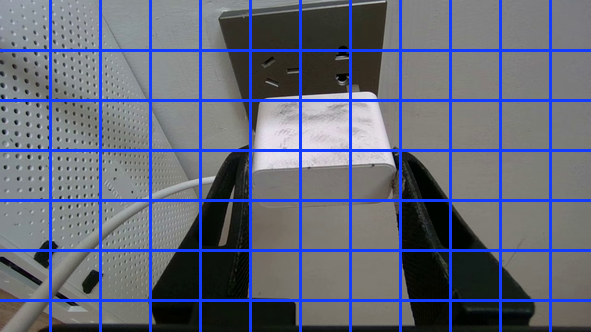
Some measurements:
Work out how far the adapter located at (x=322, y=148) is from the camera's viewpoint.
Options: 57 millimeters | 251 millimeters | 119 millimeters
119 millimeters
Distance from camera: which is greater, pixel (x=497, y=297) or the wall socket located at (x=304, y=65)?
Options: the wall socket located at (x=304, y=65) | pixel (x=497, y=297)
the wall socket located at (x=304, y=65)
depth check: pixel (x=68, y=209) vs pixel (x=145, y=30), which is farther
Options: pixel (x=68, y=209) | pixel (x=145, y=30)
pixel (x=145, y=30)
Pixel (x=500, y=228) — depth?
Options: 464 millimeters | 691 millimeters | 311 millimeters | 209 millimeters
311 millimeters
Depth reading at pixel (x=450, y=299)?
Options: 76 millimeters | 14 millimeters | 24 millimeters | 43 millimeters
76 millimeters
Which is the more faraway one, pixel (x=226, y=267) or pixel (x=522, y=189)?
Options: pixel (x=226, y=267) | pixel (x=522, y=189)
pixel (x=522, y=189)
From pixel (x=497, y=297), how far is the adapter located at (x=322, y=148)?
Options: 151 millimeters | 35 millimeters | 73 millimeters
73 millimeters
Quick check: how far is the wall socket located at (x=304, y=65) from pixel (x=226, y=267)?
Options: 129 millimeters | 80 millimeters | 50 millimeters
129 millimeters
